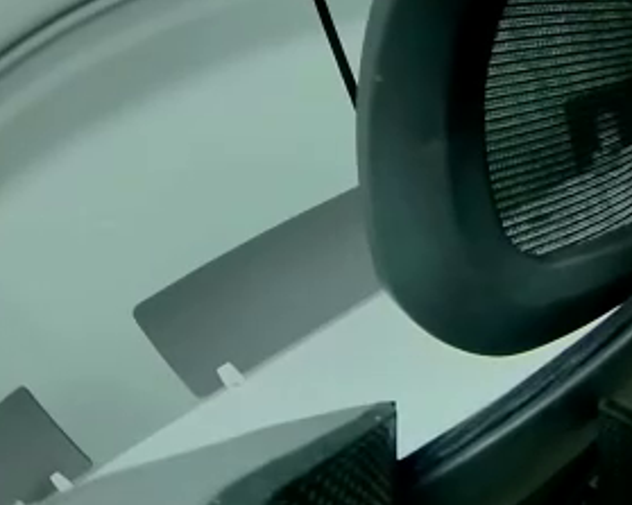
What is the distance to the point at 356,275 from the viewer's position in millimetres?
781

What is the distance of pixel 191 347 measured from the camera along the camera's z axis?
0.763 meters

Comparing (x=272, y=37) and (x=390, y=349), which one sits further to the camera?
(x=272, y=37)

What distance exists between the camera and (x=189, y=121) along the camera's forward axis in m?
0.950

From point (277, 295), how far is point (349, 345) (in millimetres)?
189

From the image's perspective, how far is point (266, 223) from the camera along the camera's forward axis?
40.66 inches

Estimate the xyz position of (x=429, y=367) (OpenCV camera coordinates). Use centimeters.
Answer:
(16.6, 18.6, 51.1)

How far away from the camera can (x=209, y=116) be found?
3.133 feet

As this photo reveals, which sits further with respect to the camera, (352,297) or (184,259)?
(184,259)

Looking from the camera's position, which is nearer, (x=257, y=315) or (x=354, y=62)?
(x=257, y=315)

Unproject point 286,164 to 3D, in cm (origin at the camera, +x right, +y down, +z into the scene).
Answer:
(-8.9, -24.4, 100.9)

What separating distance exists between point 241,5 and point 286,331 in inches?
33.82

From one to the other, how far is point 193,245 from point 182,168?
20.2 centimetres

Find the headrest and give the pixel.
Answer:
[608,98]

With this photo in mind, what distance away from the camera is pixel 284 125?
986mm

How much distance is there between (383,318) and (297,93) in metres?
0.667

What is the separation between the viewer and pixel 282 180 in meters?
1.015

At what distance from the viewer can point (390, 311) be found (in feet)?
2.315
